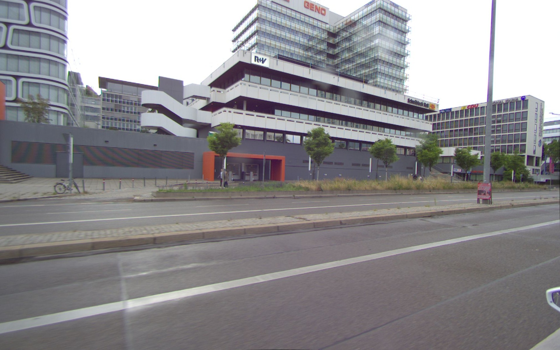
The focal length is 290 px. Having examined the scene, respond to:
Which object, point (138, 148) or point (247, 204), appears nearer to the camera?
point (247, 204)

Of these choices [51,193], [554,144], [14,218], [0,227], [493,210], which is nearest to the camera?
[0,227]

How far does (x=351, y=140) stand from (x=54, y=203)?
5140 cm

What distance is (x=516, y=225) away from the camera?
361 inches

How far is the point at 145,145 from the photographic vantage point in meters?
36.2

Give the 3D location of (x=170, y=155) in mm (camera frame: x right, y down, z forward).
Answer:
(-14667, -2770, 37811)

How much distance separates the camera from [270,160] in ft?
147

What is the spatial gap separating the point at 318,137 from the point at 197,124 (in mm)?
27450

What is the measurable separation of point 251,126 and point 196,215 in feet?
115

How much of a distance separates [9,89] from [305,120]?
4335 cm

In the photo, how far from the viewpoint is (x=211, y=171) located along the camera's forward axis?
36529 millimetres

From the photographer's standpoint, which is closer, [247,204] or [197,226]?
[197,226]

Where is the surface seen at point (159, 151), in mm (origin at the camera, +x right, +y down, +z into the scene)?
(-15797, -3165, 37147)

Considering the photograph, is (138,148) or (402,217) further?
(138,148)

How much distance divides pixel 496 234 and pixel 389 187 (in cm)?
2210

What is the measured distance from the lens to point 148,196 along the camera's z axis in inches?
665

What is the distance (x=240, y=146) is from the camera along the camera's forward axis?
43.1 meters

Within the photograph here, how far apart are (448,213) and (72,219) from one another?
1461 cm

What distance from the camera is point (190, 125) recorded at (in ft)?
166

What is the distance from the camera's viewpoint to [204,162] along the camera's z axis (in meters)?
38.4

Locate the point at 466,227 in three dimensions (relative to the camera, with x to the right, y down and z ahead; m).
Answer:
(5.69, 1.48, 8.87)

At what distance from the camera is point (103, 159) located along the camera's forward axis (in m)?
33.9

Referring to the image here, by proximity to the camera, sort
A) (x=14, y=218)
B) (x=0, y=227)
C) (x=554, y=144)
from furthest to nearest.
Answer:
(x=554, y=144) → (x=14, y=218) → (x=0, y=227)
